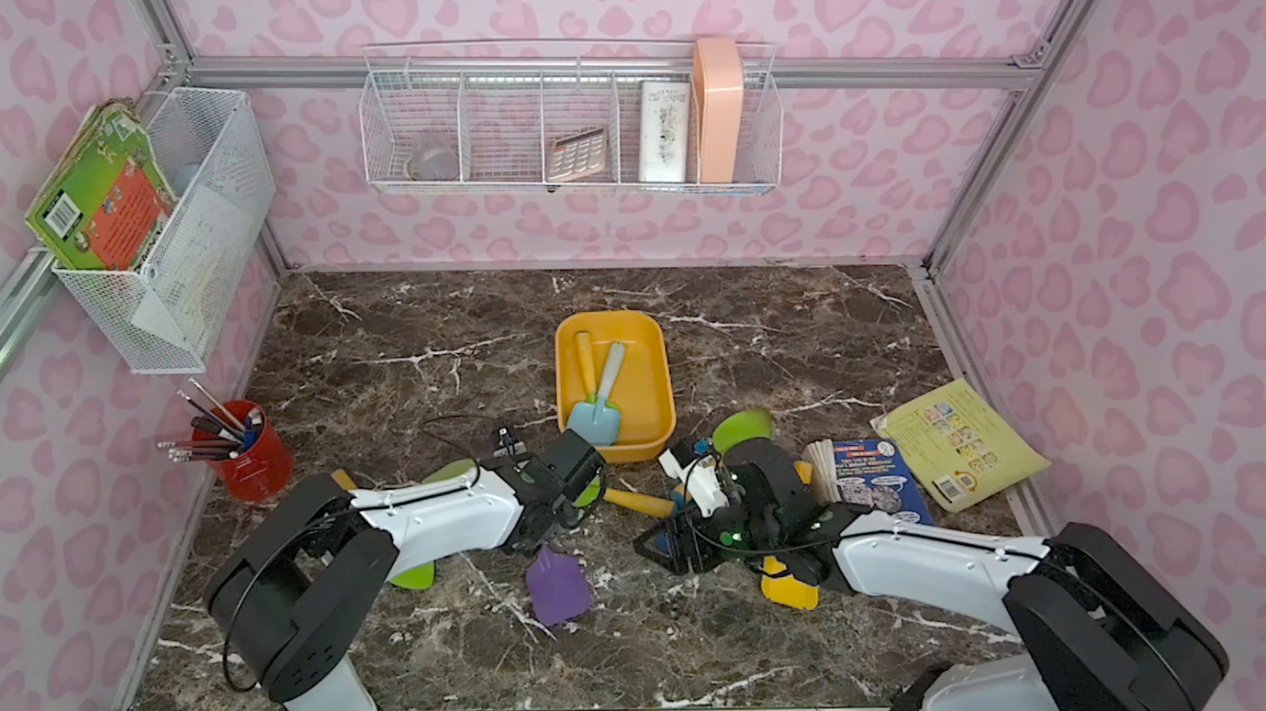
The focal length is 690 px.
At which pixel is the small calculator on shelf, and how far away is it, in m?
(579, 156), 0.960 m
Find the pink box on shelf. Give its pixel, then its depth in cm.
(719, 83), 82.7 cm
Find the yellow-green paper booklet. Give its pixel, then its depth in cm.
(947, 437), 100.5 cm
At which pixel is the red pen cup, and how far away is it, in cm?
(253, 460), 88.3 cm
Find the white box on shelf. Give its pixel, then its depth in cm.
(665, 105), 93.6 cm
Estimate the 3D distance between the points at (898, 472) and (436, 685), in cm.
66.3
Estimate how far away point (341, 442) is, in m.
1.010
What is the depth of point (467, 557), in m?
0.897
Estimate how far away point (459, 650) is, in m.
0.827
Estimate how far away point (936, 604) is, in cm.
55.6
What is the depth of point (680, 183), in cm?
95.5
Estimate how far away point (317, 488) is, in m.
0.498
